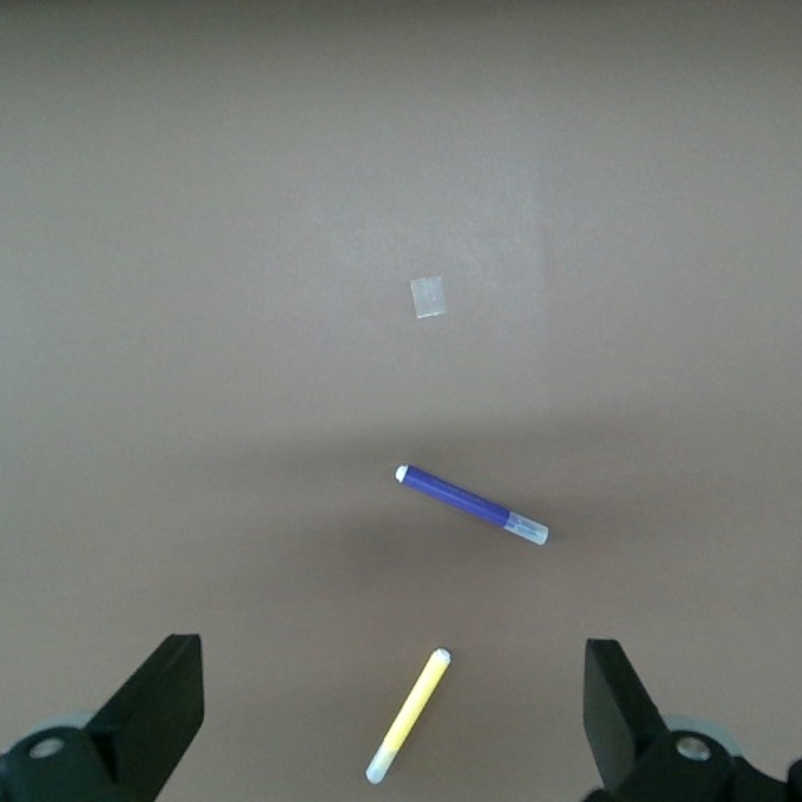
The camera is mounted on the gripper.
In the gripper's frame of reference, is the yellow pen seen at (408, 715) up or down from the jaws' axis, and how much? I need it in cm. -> Move the gripper 23.0 cm down.
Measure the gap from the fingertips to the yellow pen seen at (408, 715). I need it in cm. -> Distance from the fingertips to the yellow pen seen at (408, 715): 42.8 cm.
